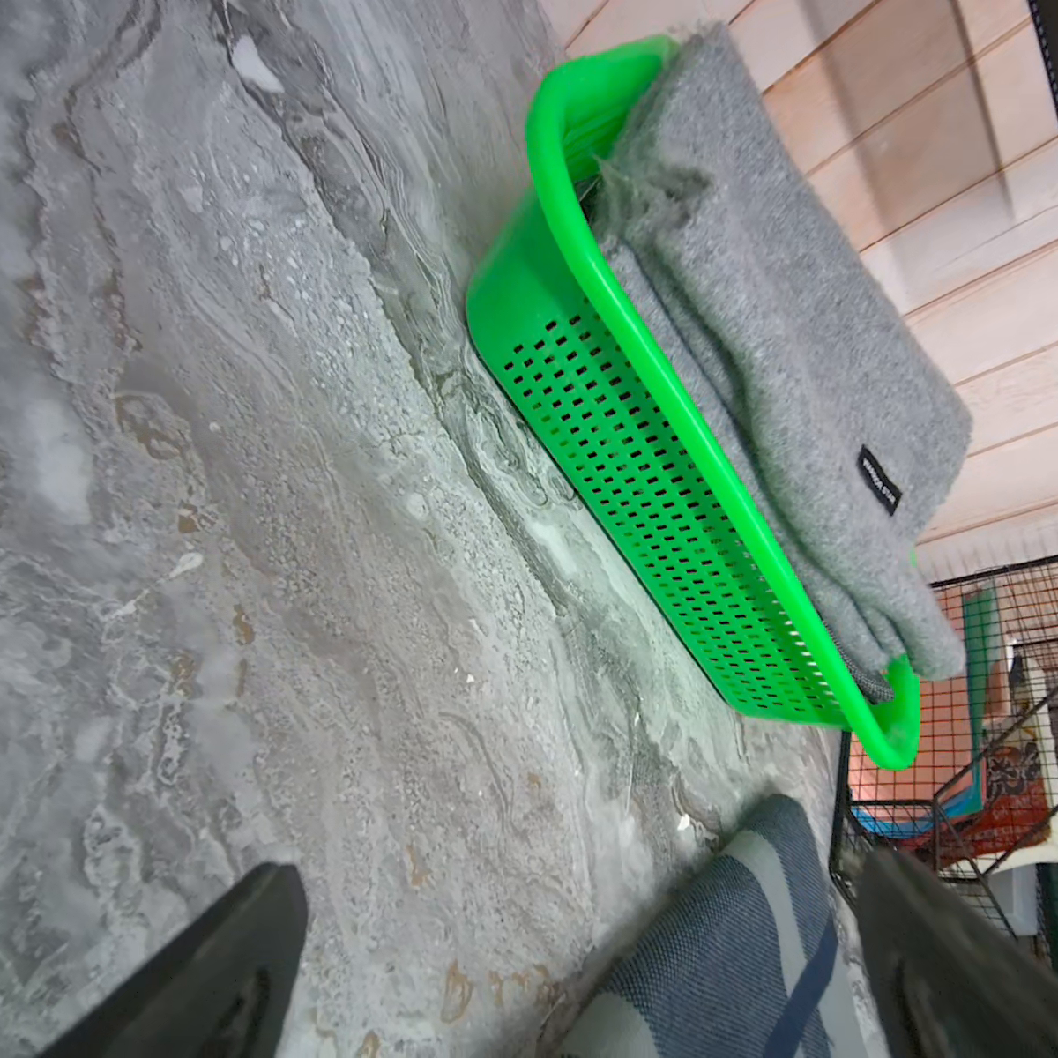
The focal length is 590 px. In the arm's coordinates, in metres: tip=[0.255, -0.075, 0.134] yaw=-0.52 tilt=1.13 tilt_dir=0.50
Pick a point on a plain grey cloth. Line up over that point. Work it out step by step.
Plain grey cloth: at (716, 288)
Going straight down, the gripper lands at: (264, 850)
Offset right in the image ≈ 0.071 m
Offset up in the image ≈ 0.168 m
Image right, in the arm's axes = (cos(yaw), sin(yaw)) = (cos(-0.52), sin(-0.52)) = (0.868, -0.497)
Image up, in the arm's axes = (-sin(yaw), cos(yaw)) = (0.497, 0.868)
Move = offset right · image right + offset up · image up = 0.071 · (0.868, -0.497) + 0.168 · (0.497, 0.868) = (0.145, 0.111) m
New position = tip + move = (0.255, -0.075) + (0.145, 0.111) = (0.400, 0.036) m
Distance to move = √(0.145² + 0.111²) = 0.183 m
Lined up to begin with (within 0.02 m)? 0.183 ≥ 0.02, so no
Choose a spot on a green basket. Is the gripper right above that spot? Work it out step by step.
Green basket: at (569, 350)
Going straight down, the gripper lands at: (264, 850)
Offset right in the image ≈ 0.066 m
Offset up in the image ≈ 0.178 m
Image right, in the arm's axes = (cos(yaw), sin(yaw)) = (cos(-0.52), sin(-0.52)) = (0.868, -0.497)
Image up, in the arm's axes = (-sin(yaw), cos(yaw)) = (0.497, 0.868)
Move = offset right · image right + offset up · image up = 0.066 · (0.868, -0.497) + 0.178 · (0.497, 0.868) = (0.146, 0.122) m
New position = tip + move = (0.255, -0.075) + (0.146, 0.122) = (0.401, 0.047) m
Distance to move = √(0.146² + 0.122²) = 0.190 m
Lined up (within 0.02 m)? 0.190 ≥ 0.02, so no
